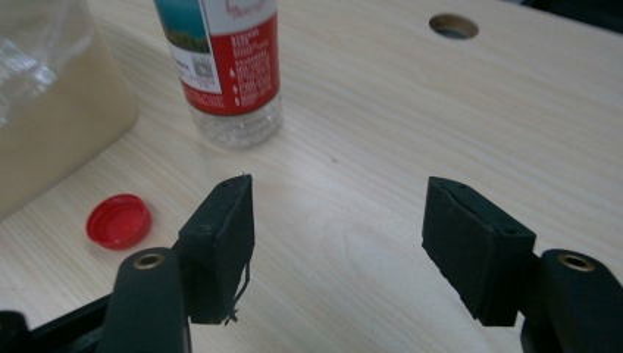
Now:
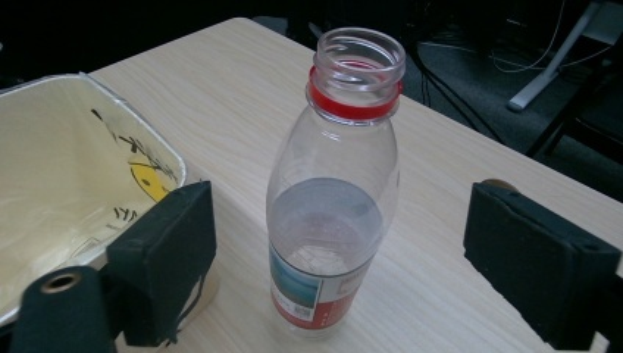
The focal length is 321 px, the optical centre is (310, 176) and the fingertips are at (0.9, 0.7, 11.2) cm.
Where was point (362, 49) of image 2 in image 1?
out of view
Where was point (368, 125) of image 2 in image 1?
out of view
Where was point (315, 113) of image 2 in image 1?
out of view
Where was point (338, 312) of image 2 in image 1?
[250, 77]
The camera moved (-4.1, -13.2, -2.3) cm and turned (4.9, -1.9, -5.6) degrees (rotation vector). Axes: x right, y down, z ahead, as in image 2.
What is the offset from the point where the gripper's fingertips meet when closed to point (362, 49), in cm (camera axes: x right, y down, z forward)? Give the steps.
In image 1: out of view, so can't triangulate
Depth ≈ 12.0 cm
Right of the camera = (x − centre x) × depth ÷ focal length = (362 − 310) × 12.0 ÷ 321 = 1.9 cm
Down from the camera = (y − centre y) × depth ÷ focal length = (49 − 176) × 12.0 ÷ 321 = -4.7 cm
From the fingertips = (right, down, depth) − fingertips = (1.9, -4.7, 12.0) − (0.9, 0.7, 11.2) = (1.0, -5.4, 0.8) cm
Would the fingertips close on that exact spot? no
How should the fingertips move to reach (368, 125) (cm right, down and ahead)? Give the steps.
In image 1: out of view, so can't triangulate
Depth ≈ 12.2 cm
Right of the camera = (x − centre x) × depth ÷ focal length = (368 − 310) × 12.2 ÷ 321 = 2.2 cm
Down from the camera = (y − centre y) × depth ÷ focal length = (125 − 176) × 12.2 ÷ 321 = -1.9 cm
From the fingertips = (right, down, depth) − fingertips = (2.2, -1.9, 12.2) − (0.9, 0.7, 11.2) = (1.3, -2.6, 1.0) cm
Would the fingertips close on that exact spot? no
